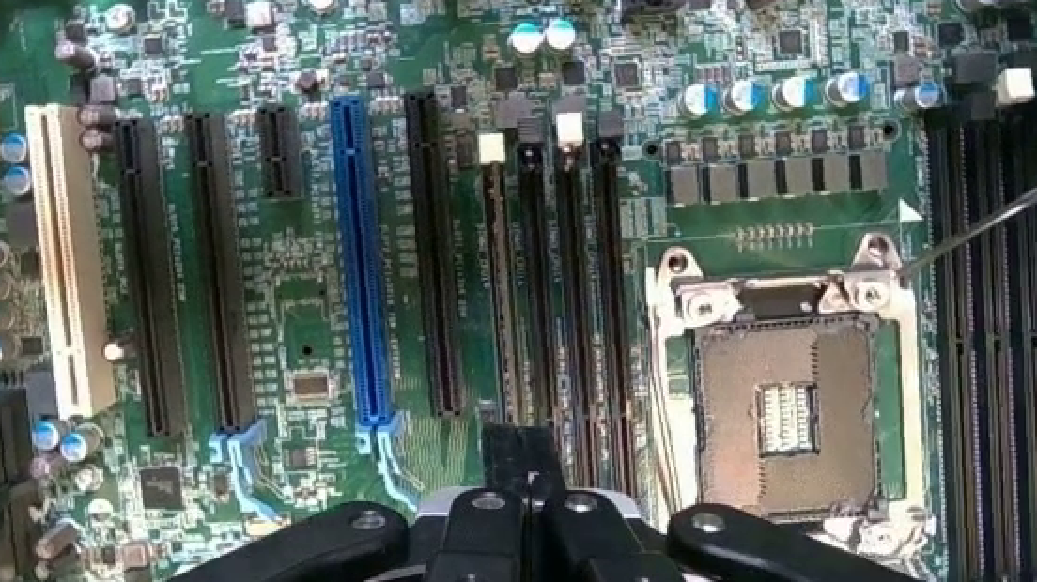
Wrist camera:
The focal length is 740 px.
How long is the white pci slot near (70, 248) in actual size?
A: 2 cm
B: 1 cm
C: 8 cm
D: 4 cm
C
